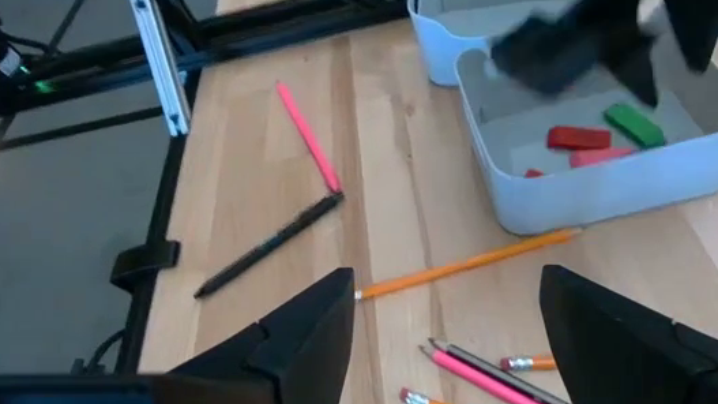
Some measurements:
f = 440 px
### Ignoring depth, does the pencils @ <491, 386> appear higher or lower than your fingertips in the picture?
Lower.

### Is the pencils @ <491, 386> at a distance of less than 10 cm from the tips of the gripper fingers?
No.

